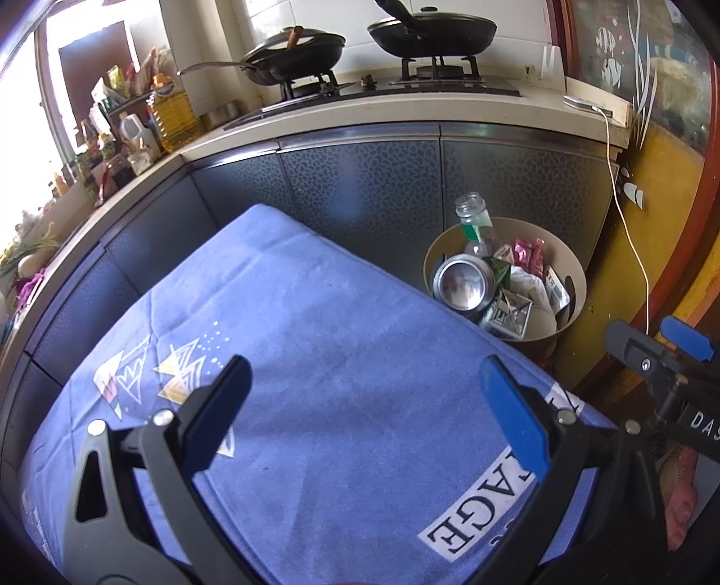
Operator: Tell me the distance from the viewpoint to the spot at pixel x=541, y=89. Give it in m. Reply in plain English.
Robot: Somewhere near 0.471 m.
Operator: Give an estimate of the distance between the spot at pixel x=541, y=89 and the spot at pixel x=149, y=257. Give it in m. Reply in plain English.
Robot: About 1.184 m apart.
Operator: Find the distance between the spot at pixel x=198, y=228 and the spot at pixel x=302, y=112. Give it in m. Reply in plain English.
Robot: They're about 0.556 m apart.
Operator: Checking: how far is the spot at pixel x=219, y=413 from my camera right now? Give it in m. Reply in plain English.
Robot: I'd say 0.076 m.
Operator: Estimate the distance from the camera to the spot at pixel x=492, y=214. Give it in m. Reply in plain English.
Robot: 0.525 m.
